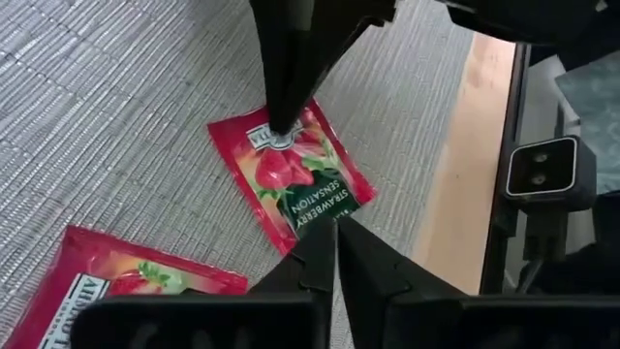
Question: Along the viewing direction, how far away is the spot at pixel (538, 288)?
(A) 21.2 cm
(B) 41.0 cm
(C) 79.1 cm
Answer: A

Question: Does the spot at pixel (144, 267) or the spot at pixel (573, 181) sit farther from the camera?
(A) the spot at pixel (573, 181)
(B) the spot at pixel (144, 267)
Answer: A

Question: How far into the scene is the spot at pixel (480, 96), counting from the camera?
(A) 26.9 cm
(B) 58.4 cm
Answer: A

Question: whats closer to the camera the spot at pixel (438, 308) or the spot at pixel (91, 169)
(A) the spot at pixel (91, 169)
(B) the spot at pixel (438, 308)
Answer: B

Question: Distance from the spot at pixel (91, 169) to the spot at pixel (438, 308)?
(A) 14.9 cm
(B) 35.7 cm
(C) 23.0 cm
Answer: A

